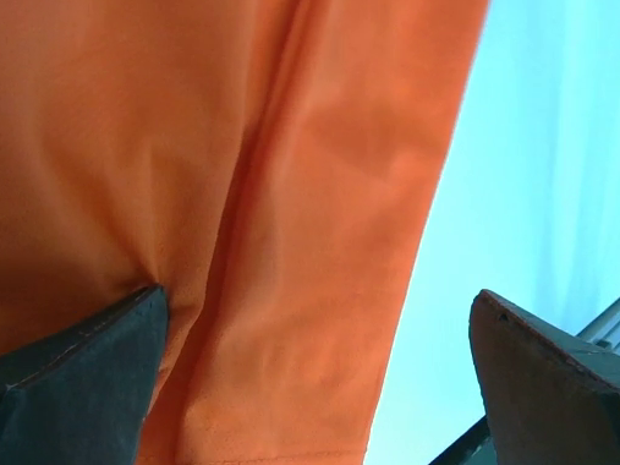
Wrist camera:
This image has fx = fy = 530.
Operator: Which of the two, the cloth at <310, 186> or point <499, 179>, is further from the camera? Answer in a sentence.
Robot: Of the cloth at <310, 186> and point <499, 179>, the camera is farther from point <499, 179>.
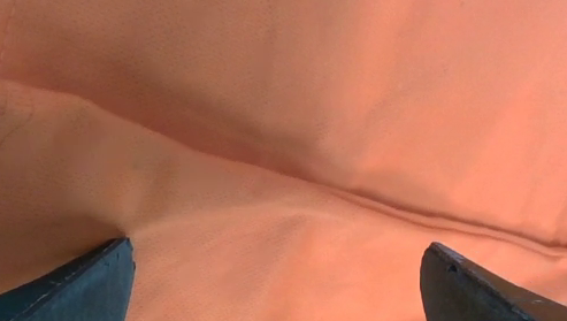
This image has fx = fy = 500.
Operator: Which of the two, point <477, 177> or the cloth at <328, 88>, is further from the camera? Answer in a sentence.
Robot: Of point <477, 177> and the cloth at <328, 88>, the camera is farther from point <477, 177>.
